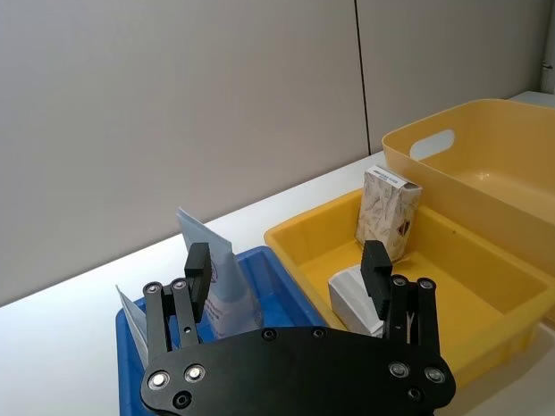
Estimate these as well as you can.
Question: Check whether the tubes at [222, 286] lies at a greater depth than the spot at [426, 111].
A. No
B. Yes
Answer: A. No

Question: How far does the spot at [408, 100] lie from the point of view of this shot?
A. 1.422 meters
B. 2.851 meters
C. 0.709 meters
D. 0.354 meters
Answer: C. 0.709 meters

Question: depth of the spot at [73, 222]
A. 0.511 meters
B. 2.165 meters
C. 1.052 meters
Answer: A. 0.511 meters

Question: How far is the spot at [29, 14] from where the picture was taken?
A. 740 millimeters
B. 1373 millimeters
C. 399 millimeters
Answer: C. 399 millimeters

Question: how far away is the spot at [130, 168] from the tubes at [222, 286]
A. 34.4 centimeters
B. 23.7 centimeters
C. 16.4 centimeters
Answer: A. 34.4 centimeters

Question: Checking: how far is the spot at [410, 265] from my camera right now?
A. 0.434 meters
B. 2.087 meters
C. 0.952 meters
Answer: A. 0.434 meters

